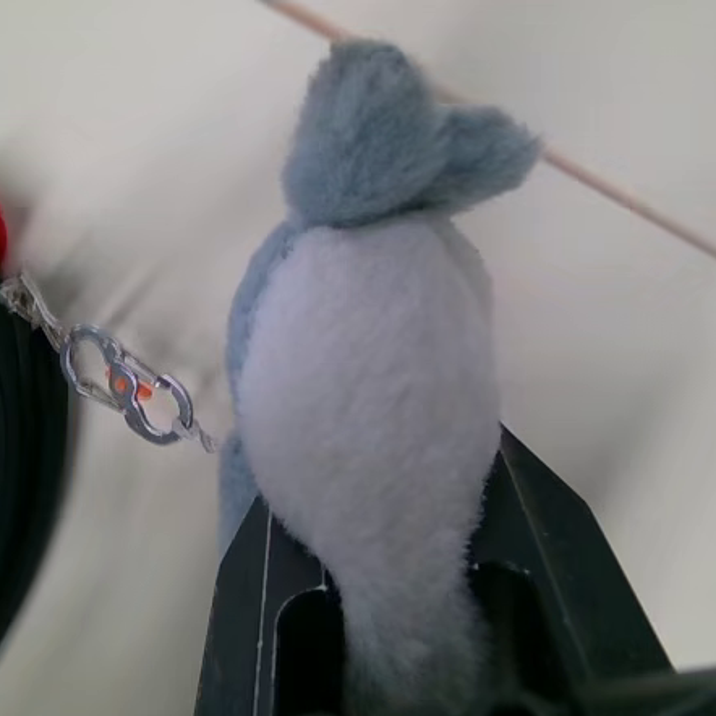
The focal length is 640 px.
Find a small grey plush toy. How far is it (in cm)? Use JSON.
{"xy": [360, 347], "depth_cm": 6.4}
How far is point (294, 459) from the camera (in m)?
0.066
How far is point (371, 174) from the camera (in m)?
0.071
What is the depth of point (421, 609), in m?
0.062
